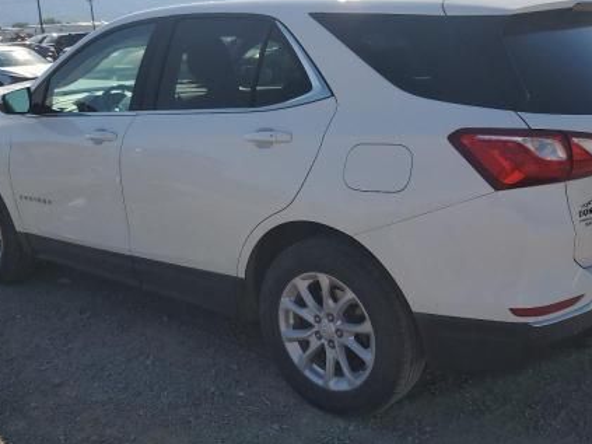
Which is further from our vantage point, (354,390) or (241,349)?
(241,349)

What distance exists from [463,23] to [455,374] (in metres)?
1.74

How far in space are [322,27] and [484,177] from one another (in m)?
1.09

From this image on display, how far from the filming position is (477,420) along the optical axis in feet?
10.8

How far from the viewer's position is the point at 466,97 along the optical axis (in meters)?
2.78

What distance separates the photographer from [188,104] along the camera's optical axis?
373cm

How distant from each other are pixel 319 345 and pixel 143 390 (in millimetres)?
1003

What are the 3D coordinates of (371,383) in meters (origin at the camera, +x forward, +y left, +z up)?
(3.13, -0.32, -0.68)

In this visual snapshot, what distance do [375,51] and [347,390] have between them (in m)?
1.47

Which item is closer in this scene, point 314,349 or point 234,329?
point 314,349

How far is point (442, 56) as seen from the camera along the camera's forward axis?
2903 mm

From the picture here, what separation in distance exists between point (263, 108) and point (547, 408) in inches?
73.8

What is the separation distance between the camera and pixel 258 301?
3.58 metres

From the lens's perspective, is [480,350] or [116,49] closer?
[480,350]

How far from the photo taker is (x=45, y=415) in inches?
139

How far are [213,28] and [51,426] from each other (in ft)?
6.85

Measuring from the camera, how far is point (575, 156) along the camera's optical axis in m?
2.66

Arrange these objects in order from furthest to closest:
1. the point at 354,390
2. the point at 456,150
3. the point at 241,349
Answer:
the point at 241,349 → the point at 354,390 → the point at 456,150

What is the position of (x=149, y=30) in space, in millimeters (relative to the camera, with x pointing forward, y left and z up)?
(4032, 811, 1059)

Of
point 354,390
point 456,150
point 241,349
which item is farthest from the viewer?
point 241,349

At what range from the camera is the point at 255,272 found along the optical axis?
3.50m

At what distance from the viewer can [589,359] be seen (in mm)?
3714

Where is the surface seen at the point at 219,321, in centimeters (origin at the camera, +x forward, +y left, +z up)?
(448, 47, -60)
